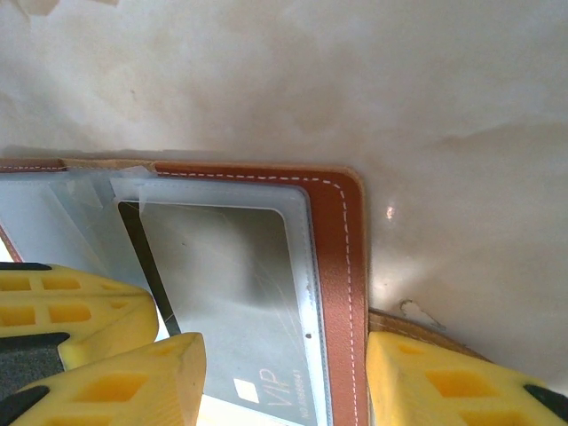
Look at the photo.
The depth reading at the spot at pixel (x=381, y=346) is 81 mm.
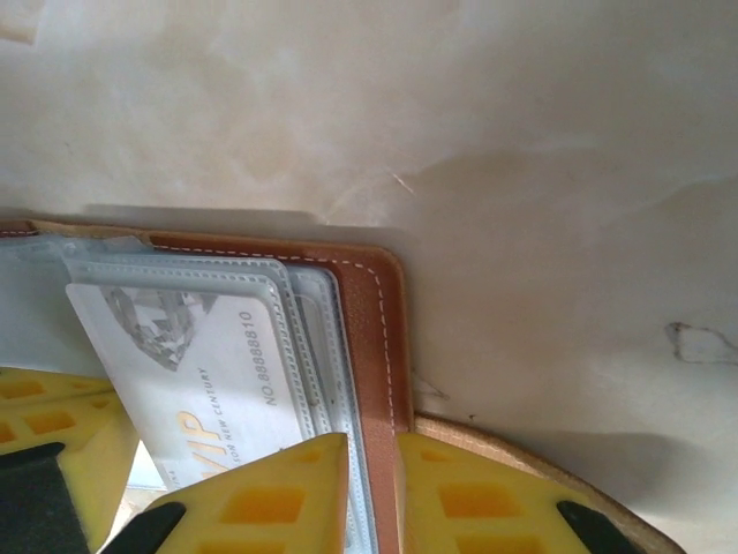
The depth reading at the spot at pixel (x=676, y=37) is 54 mm.
